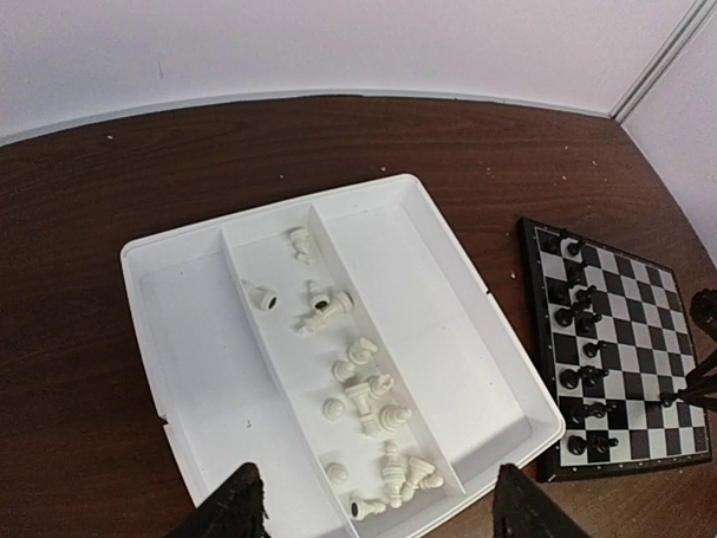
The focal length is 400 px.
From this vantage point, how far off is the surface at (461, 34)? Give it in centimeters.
roughly 47.7 cm

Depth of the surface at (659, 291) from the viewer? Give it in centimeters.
roughly 41.8 cm

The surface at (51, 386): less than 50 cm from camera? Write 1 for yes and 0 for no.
1

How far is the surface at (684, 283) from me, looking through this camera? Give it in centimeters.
roughly 47.2 cm

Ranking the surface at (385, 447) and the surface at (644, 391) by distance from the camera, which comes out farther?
the surface at (644, 391)

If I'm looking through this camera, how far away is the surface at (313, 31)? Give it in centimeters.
roughly 41.8 cm

